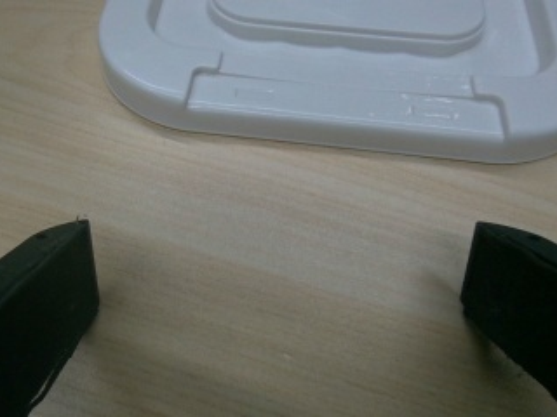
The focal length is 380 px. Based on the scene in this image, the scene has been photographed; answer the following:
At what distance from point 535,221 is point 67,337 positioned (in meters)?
0.123

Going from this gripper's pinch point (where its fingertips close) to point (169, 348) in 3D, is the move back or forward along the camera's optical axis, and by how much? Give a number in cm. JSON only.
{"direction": "back", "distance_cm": 2.3}

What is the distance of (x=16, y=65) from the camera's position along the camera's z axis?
12.9 centimetres

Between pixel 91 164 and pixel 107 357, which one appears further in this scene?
pixel 91 164

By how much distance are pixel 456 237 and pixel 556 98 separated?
5.4 cm

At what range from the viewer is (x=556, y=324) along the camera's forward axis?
6.7 cm

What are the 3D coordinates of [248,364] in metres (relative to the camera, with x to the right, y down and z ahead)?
(-0.007, 0.037, 0.090)

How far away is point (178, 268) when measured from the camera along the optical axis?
0.099 meters

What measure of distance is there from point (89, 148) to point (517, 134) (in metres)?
0.128

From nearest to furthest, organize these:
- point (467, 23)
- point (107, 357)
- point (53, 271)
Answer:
point (53, 271), point (107, 357), point (467, 23)

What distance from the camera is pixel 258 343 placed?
0.092 meters

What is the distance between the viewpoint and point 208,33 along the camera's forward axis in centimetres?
13.1

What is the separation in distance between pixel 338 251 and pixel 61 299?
6.8 cm

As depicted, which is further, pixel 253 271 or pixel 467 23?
pixel 467 23

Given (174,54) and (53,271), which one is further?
(174,54)

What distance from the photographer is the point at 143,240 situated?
10.2 centimetres

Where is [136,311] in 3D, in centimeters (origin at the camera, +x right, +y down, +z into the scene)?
(-3.6, 2.6, 9.3)

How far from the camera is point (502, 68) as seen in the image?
134 mm

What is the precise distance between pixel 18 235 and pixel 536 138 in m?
0.151

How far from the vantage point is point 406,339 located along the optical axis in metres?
0.096

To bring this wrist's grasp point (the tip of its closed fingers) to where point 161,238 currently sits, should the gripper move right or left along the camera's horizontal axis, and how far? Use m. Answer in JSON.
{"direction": "left", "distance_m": 0.031}

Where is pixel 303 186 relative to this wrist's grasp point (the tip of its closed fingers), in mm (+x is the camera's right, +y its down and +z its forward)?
(9, -13, 1)

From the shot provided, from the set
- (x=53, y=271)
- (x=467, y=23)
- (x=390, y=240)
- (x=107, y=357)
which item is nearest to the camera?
(x=53, y=271)

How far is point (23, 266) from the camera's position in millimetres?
58

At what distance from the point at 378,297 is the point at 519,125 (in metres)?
0.066

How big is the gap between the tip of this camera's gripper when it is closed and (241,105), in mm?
39

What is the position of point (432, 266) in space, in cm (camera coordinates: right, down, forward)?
(4.1, 1.6, 10.5)
